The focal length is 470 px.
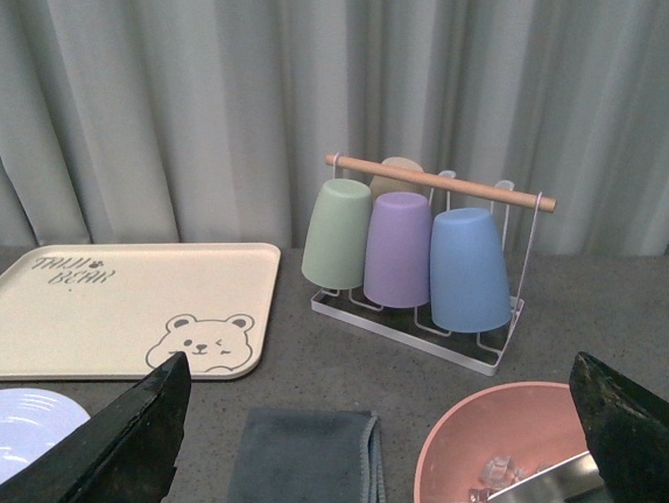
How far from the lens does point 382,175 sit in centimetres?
51.7

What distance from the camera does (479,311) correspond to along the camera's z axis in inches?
17.15

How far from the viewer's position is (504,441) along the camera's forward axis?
13.35 inches

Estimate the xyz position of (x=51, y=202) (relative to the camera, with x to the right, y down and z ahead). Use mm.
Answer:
(-416, -72, 678)

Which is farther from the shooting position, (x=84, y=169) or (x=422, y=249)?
(x=84, y=169)

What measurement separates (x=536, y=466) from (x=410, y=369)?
0.549 ft

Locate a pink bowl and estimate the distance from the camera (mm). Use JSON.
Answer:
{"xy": [462, 435], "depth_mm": 321}

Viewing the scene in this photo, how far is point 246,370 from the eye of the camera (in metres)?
0.48

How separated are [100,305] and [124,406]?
58.5cm

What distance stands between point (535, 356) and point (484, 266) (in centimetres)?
15.1

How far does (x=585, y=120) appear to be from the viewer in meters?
0.62

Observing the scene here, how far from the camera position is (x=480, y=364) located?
0.48m

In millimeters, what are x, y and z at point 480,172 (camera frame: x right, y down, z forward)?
(210, -114, 668)

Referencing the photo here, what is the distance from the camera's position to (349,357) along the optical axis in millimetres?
505

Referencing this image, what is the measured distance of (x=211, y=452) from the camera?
15.92 inches

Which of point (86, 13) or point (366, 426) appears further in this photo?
point (86, 13)

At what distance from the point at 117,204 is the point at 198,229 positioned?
0.12 m

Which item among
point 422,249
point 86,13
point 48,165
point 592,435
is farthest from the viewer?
point 48,165
